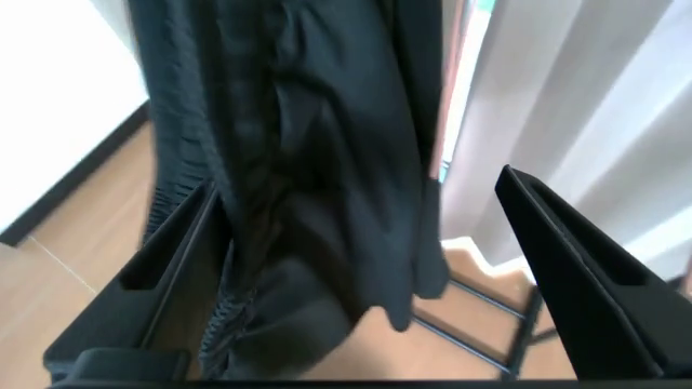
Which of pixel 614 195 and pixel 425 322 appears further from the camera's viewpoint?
pixel 425 322

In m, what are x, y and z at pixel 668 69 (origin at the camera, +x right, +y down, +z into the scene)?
(0.426, -0.164, 0.457)

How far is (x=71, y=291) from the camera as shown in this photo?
1254 millimetres

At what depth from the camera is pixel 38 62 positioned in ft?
3.650

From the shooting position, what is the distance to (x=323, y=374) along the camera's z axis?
1051 millimetres

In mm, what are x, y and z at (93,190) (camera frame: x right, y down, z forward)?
(-1076, -16, 1498)

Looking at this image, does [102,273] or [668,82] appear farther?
[102,273]

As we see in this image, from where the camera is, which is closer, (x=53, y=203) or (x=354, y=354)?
(x=354, y=354)

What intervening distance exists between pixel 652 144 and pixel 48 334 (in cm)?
171.5

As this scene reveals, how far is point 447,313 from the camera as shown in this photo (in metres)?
1.103

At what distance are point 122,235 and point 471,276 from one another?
1.311 m

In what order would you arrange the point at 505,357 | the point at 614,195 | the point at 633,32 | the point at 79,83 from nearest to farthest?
the point at 633,32 < the point at 614,195 < the point at 505,357 < the point at 79,83

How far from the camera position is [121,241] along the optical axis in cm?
135.5

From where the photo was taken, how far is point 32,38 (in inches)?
42.21

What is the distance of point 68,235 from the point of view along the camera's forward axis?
1379 mm

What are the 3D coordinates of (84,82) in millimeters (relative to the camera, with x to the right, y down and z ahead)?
(-958, -413, 1288)

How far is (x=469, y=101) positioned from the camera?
2.045 ft

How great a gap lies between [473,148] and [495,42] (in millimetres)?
255

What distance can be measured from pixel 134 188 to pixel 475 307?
141.7 cm

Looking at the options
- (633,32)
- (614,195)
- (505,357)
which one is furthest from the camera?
(505,357)

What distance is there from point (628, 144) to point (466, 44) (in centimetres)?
35.8

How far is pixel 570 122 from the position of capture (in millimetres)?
568

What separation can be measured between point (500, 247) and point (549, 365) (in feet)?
1.205
